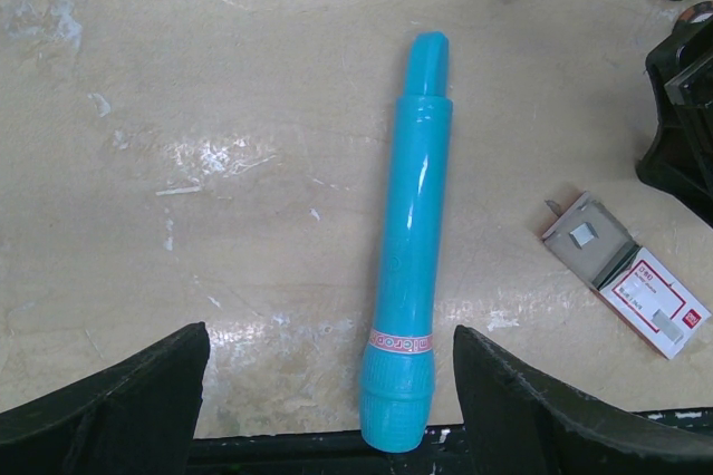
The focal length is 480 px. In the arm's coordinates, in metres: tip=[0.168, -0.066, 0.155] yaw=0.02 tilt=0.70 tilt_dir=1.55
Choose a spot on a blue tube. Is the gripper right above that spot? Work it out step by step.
Blue tube: at (396, 380)
Going straight down, the gripper lands at: (332, 262)
Error right in the picture ≈ 0.035 m
Error up in the picture ≈ -0.060 m
Picture right, in the arm's axes = (cos(yaw), sin(yaw)) = (cos(0.02), sin(0.02)) = (1.000, 0.020)
Picture up, in the arm's axes = (-sin(yaw), cos(yaw)) = (-0.020, 1.000)
Move = error right × picture right + error up × picture up = 0.035 × (1.000, 0.020) + (-0.060) × (-0.020, 1.000) = (0.036, -0.059) m
Target = tip + move = (0.168, -0.066) + (0.036, -0.059) = (0.204, -0.125) m
Distance to move = √(0.036² + (-0.059)²) = 0.069 m
Lined up (within 0.02 m)? 0.069 ≥ 0.02, so no
